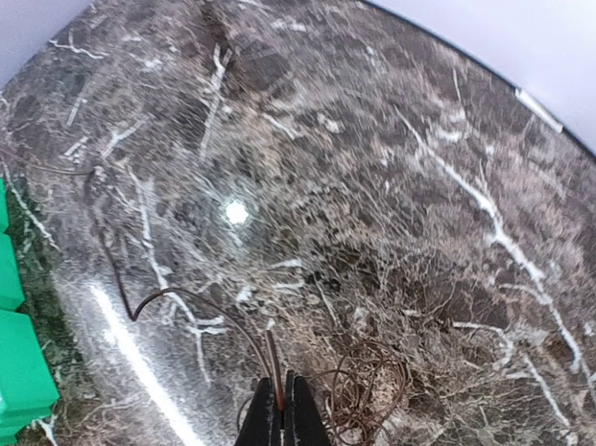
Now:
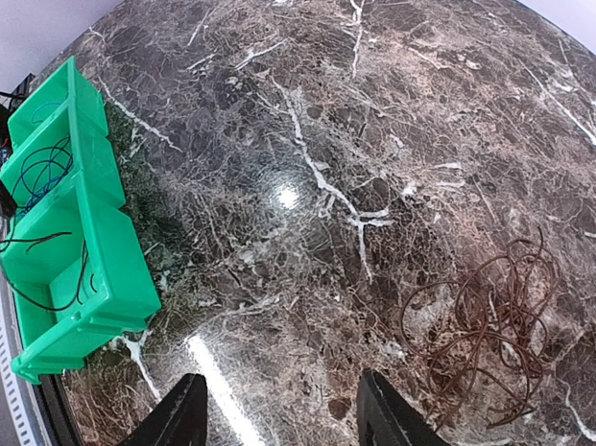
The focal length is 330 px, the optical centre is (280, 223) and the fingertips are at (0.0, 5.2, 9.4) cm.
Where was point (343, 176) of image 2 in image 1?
[182, 281]
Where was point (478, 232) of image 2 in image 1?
[315, 337]
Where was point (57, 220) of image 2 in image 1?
out of view
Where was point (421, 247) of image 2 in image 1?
[254, 355]
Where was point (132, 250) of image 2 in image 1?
[30, 348]
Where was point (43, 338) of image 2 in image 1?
out of view
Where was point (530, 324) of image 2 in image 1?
[374, 427]
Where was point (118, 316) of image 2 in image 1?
[22, 413]
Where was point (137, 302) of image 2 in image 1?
[34, 400]
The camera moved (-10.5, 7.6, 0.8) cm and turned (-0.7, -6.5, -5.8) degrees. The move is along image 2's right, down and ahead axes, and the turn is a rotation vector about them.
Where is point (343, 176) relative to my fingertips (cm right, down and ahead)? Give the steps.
Match in image 1: (182, 281)
Lens distortion: small
With the camera's turn undone = (182, 281) rotated by (0.7, 6.5, 5.8) degrees = (217, 267)
Disparity in x = 217 - 343 = -126 px
Pixels from centre = 217 - 280 = -63 px
Depth = (focal length * move right - pixels from centre * move ahead) / disparity = (330 * (-10.5) - (-63) * 0.8) / (-126) = (-3465 - (-50.4)) / (-126) = -3414.6 / (-126) = 27.1 cm
Right of the camera = (x - centre x) * depth / focal length = (343 - 280) * 27.1 / 330 = 5.2 cm
Down from the camera = (y - centre y) * depth / focal length = (176 - 223) * 27.1 / 330 = -3.9 cm
From the fingertips = (right, down, depth) - fingertips = (5.2, -3.9, 27.1) - (0.0, 5.2, 9.4) = (5.2, -9.1, 17.7) cm
Would closing now pinch that exact spot? no
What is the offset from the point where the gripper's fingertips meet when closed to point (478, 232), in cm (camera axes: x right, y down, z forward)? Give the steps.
Match in image 1: (315, 337)
Lens distortion: too large to triangulate
Estimated depth ~ 21.5 cm
Right of the camera ~ 14.7 cm
Down from the camera ~ 0.7 cm
From the fingertips = (right, down, depth) - fingertips = (14.7, 0.7, 21.5) - (0.0, 5.2, 9.4) = (14.7, -4.5, 12.1) cm
Would closing now pinch that exact spot? no
